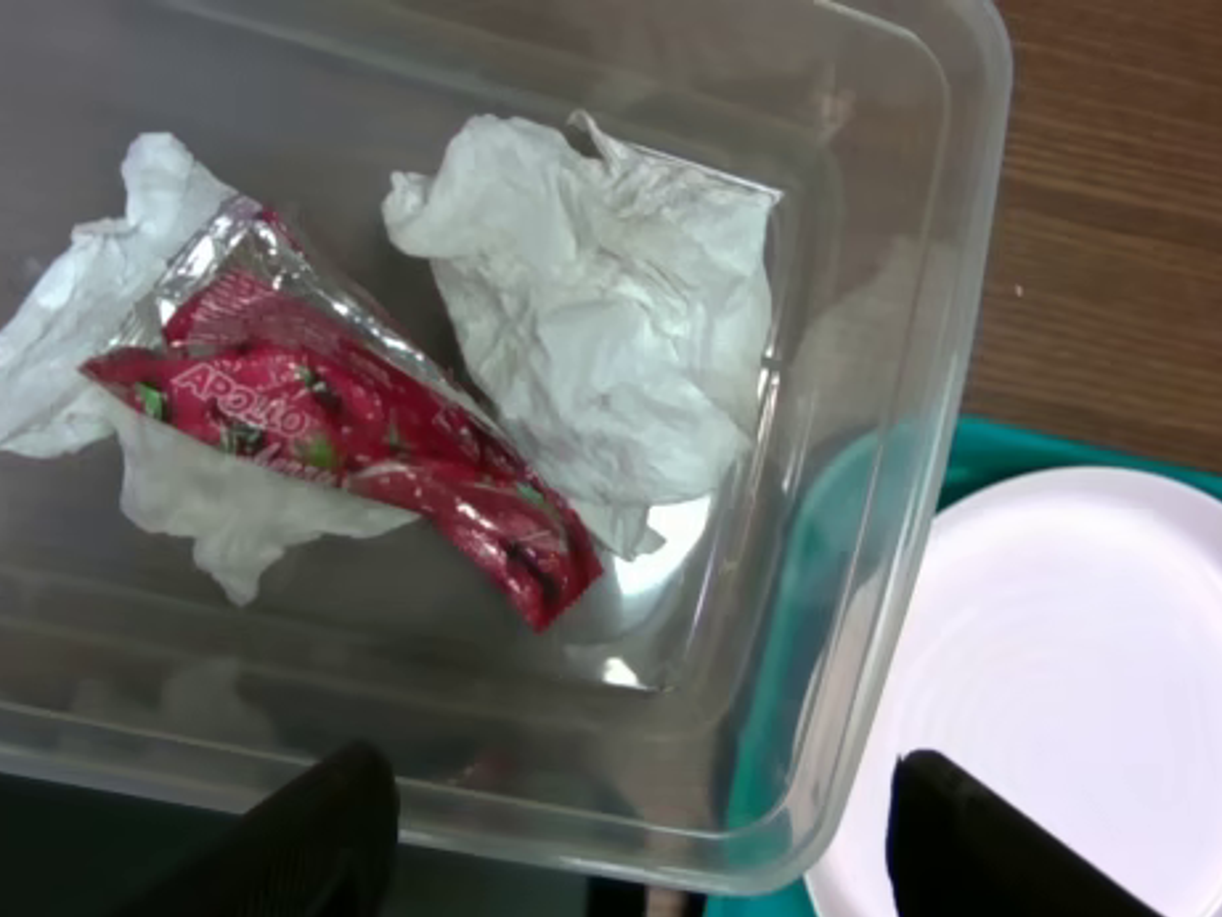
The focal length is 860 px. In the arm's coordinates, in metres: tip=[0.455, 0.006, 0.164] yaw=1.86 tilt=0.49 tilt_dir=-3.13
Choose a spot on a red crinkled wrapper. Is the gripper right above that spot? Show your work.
Red crinkled wrapper: pixel (263, 375)
Going straight down, the gripper lands at: (564, 607)
Offset right in the image ~ -0.076 m
Offset up in the image ~ 0.061 m
Image right, in the arm's axes = (cos(yaw), sin(yaw)) = (cos(1.86), sin(1.86)) = (-0.285, 0.958)
Image up, in the arm's axes = (-sin(yaw), cos(yaw)) = (-0.958, -0.285)
Move = offset right * image right + offset up * image up = -0.076 * (-0.285, 0.958) + 0.061 * (-0.958, -0.285) = (-0.037, -0.090) m
Goal = tip + move = (0.455, 0.006) + (-0.037, -0.090) = (0.418, -0.084) m
Distance to move = sqrt((-0.037)**2 + (-0.090)**2) = 0.097 m
Lined up (within 0.02 m)? 0.097 >= 0.02, so no
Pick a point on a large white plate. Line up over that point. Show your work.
Large white plate: pixel (1117, 674)
Going straight down, the gripper lands at: (564, 607)
Offset right in the image ~ 0.181 m
Offset up in the image ~ -0.026 m
Image right, in the arm's axes = (cos(yaw), sin(yaw)) = (cos(1.86), sin(1.86)) = (-0.285, 0.958)
Image up, in the arm's axes = (-sin(yaw), cos(yaw)) = (-0.958, -0.285)
Move = offset right * image right + offset up * image up = 0.181 * (-0.285, 0.958) + (-0.026) * (-0.958, -0.285) = (-0.027, 0.181) m
Goal = tip + move = (0.455, 0.006) + (-0.027, 0.181) = (0.428, 0.187) m
Distance to move = sqrt((-0.027)**2 + 0.181**2) = 0.183 m
Lined up to begin with (within 0.02 m)? 0.183 >= 0.02, so no
